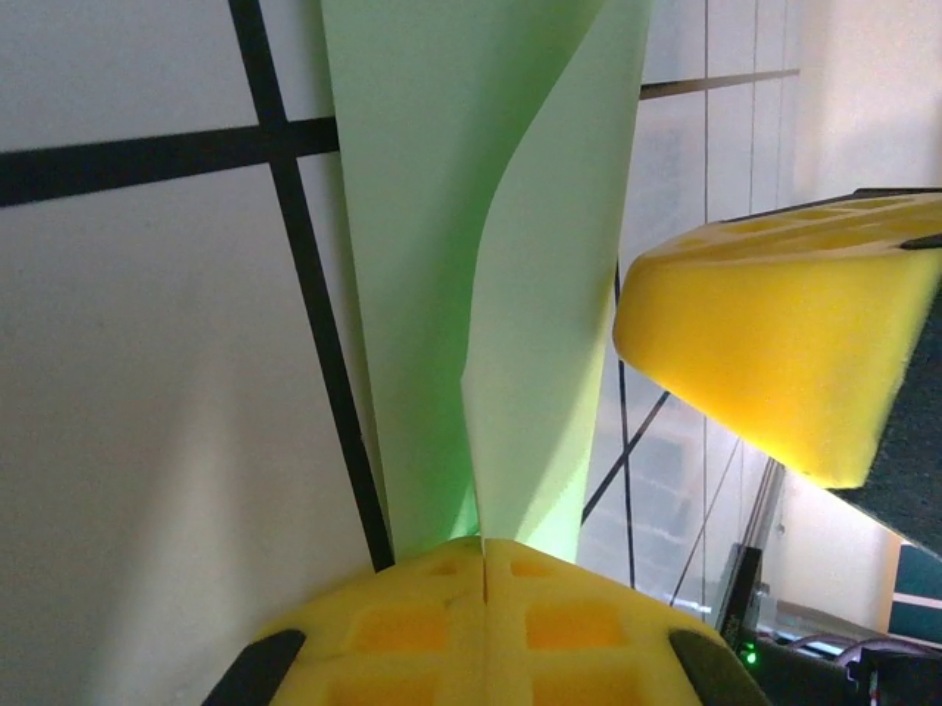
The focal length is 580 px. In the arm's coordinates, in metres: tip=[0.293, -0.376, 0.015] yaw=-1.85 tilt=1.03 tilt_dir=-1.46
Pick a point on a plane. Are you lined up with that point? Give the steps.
Plane: pixel (443, 221)
Where the gripper would land if lowered vertically: (433, 554)
Gap right in the image ≈ 0.002 m
Gap up in the image ≈ 0.056 m
Image right, in the arm's axes = (cos(yaw), sin(yaw)) = (cos(-1.85), sin(-1.85)) = (-0.276, -0.961)
Image up, in the arm's axes = (-sin(yaw), cos(yaw)) = (0.961, -0.276)
Move = gap right × image right + gap up × image up = 0.002 × (-0.276, -0.961) + 0.056 × (0.961, -0.276) = (0.053, -0.017) m
Target = tip + move = (0.293, -0.376) + (0.053, -0.017) = (0.346, -0.393) m
Length of the move = √(0.053² + (-0.017)²) = 0.056 m
Lined up (within 0.02 m)? 0.056 ≥ 0.02, so no
